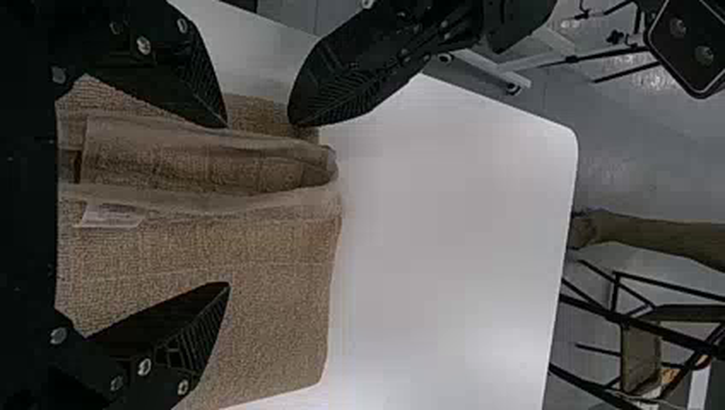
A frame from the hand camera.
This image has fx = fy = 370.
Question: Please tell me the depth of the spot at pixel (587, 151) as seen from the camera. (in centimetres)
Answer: Depth: 215.7cm.

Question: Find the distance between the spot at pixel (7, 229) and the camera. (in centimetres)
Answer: Looks like 8.8cm.

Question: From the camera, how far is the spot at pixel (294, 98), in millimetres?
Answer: The depth is 242mm.

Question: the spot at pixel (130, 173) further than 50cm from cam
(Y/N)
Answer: N

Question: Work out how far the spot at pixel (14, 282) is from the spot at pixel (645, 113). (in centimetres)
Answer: Estimated: 319.3cm.

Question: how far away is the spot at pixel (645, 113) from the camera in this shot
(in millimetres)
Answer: Maybe 2512mm.

